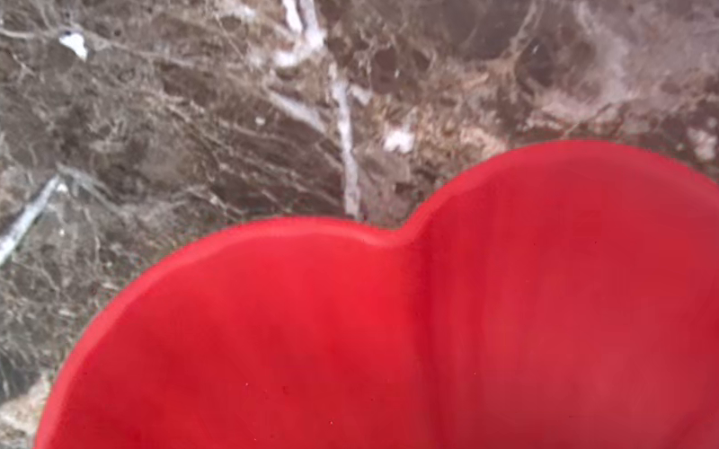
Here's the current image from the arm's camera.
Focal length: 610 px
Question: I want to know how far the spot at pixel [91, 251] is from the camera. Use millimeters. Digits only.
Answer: 173

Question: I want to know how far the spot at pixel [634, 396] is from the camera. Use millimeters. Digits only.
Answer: 148

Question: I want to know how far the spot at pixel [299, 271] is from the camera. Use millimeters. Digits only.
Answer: 124

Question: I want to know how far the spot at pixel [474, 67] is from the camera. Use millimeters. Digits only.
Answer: 201

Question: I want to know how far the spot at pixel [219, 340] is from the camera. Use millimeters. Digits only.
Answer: 123

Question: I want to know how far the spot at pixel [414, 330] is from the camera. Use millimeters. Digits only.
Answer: 132

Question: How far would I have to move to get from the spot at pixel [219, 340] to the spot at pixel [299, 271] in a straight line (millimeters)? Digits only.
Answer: 21

